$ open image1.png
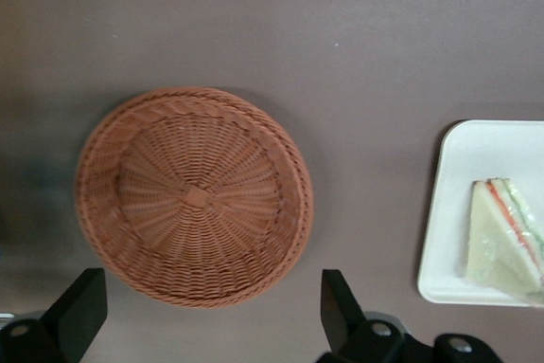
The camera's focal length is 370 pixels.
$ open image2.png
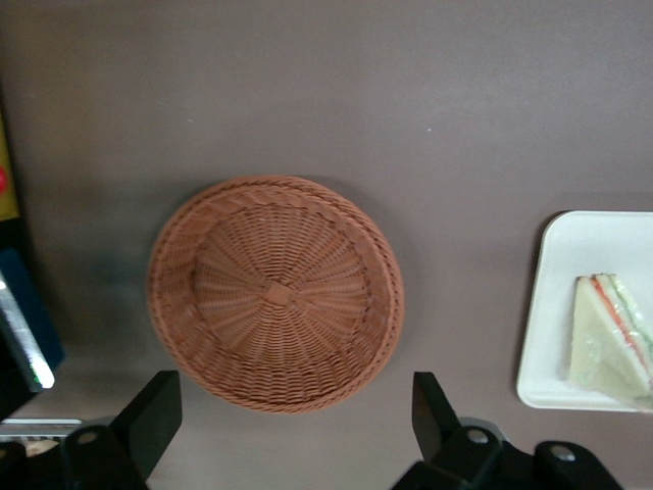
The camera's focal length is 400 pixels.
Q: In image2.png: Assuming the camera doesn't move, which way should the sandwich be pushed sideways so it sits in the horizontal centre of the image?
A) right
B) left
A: B) left
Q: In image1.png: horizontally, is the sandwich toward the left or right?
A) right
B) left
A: A) right
